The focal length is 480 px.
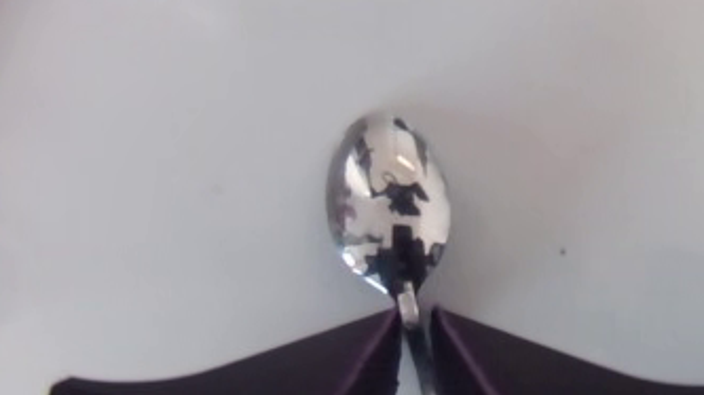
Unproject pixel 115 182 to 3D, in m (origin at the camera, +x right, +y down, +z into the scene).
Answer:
(-0.072, -0.004, 0.132)

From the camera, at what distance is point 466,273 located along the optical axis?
11.3 cm

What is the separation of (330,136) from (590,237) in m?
0.07

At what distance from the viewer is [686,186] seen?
4.06 inches

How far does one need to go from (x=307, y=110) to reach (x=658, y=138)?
9.2cm

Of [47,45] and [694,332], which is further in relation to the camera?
[47,45]

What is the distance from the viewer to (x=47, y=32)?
0.474ft

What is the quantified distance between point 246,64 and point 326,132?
3.1 centimetres

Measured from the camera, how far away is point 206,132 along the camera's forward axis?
0.419 feet

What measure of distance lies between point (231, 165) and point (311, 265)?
0.03 m

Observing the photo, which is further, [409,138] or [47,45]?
[47,45]

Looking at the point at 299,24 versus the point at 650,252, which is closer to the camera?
the point at 650,252

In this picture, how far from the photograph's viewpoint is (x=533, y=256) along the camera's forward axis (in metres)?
0.11

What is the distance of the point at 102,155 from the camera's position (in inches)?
5.28

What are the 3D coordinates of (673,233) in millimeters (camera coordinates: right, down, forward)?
(82, 10, 103)

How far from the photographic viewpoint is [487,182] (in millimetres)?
113

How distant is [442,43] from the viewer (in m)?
0.12

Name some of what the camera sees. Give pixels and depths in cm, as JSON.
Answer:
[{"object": "metal spoon", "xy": [390, 208], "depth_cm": 10.5}]
